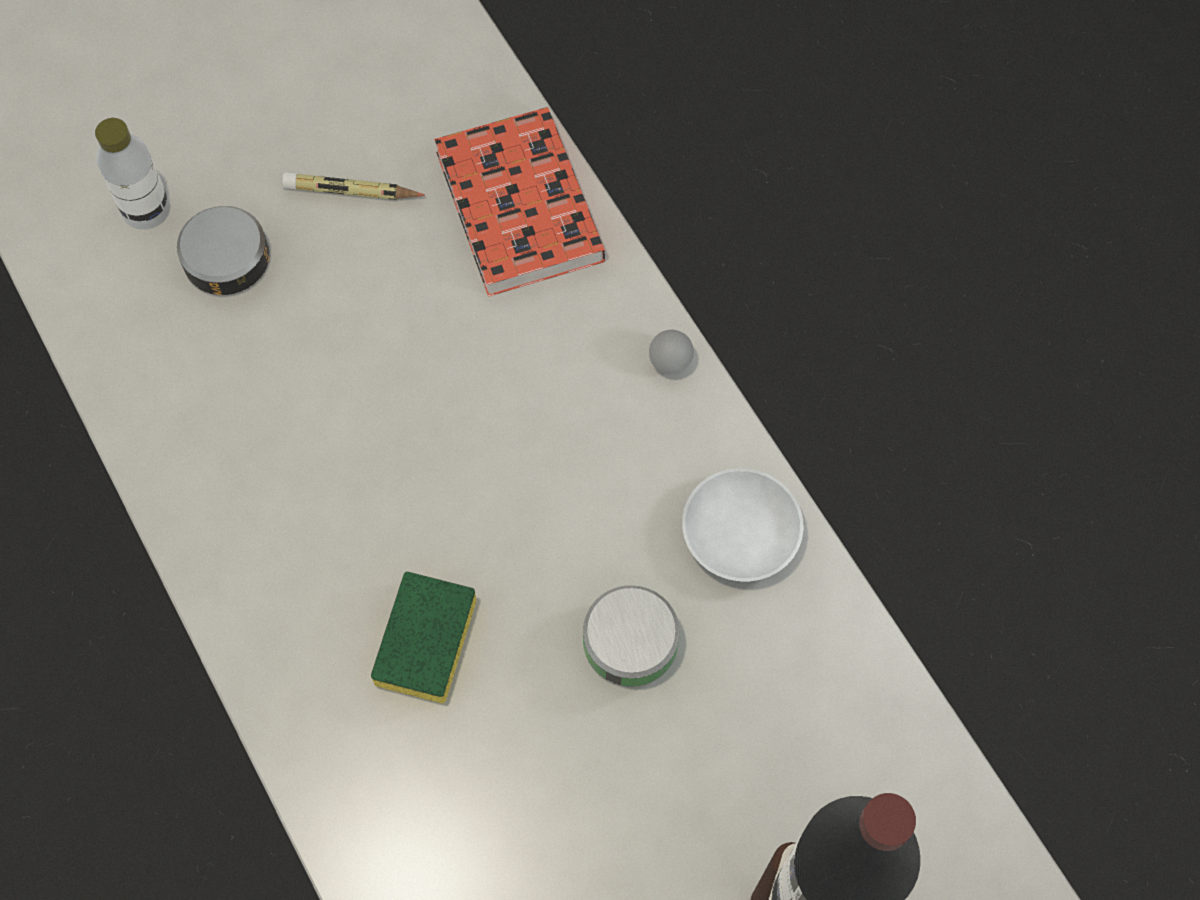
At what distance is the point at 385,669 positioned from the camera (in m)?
1.49

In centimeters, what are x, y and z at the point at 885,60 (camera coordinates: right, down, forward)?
(43.0, -58.7, 258.2)

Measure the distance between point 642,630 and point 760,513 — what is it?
0.17m

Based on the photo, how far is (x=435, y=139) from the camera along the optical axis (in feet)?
5.62

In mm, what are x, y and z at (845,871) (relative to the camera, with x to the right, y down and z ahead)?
(150, 257, 1043)

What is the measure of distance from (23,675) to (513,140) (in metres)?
1.01

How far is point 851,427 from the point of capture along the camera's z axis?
92.09 inches

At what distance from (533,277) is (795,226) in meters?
0.88

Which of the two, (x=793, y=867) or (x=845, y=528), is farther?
(x=845, y=528)

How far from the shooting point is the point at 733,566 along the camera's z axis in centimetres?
155.4

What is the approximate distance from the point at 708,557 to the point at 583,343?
250mm

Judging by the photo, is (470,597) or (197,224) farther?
(197,224)

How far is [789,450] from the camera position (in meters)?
2.33

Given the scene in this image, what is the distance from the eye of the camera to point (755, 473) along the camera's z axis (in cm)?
157.3

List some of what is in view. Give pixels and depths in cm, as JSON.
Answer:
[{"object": "can", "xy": [631, 635], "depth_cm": 149.7}, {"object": "bottle", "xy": [854, 852], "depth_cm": 102.5}]

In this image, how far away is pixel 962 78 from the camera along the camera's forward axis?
257.0 cm

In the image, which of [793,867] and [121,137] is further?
[121,137]

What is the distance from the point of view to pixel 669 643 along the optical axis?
149.5cm
